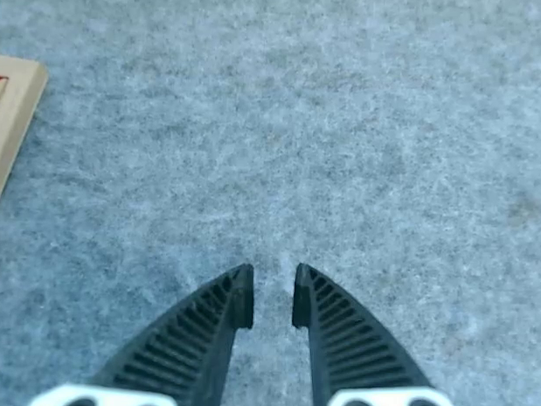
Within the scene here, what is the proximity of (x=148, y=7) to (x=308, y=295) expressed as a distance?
0.534 ft

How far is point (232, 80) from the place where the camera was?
18.2 centimetres

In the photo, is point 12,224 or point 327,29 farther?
point 327,29

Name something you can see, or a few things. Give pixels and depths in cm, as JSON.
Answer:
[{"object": "grey carpeted worktop", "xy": [338, 122], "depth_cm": 17.8}]

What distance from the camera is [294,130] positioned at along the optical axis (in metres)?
0.18

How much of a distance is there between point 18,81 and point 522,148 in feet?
0.72

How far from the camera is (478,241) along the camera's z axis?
16.2 centimetres

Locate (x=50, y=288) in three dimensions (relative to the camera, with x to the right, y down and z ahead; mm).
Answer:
(-84, 32, 153)

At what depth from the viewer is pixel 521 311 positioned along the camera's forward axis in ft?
0.50

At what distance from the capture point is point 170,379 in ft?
0.27

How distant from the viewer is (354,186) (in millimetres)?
168

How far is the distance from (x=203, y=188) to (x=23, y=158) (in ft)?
0.25

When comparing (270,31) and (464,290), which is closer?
(464,290)

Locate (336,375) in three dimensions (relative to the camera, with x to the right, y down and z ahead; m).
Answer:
(0.014, 0.037, 0.084)

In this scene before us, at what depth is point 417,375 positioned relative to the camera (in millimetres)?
83

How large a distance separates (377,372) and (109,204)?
12.4 centimetres

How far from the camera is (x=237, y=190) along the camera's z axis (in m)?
0.17
